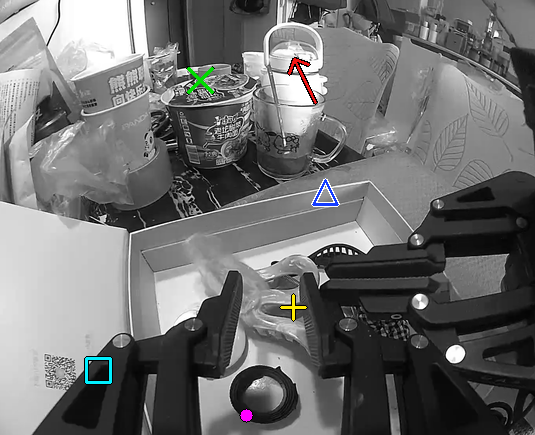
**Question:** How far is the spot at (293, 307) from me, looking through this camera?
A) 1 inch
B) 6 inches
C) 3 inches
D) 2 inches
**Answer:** B)

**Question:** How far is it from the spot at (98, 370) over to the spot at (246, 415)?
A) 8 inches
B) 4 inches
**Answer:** B)

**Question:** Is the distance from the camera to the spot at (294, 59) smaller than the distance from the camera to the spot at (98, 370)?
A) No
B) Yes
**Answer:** A)

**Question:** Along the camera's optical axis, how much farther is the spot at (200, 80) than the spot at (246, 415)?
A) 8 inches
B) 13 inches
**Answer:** A)

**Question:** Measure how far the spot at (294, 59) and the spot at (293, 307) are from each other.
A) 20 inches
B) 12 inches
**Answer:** B)

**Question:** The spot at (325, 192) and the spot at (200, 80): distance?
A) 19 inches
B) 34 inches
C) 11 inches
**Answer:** C)

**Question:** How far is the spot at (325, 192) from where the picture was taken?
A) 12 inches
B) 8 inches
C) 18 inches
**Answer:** B)

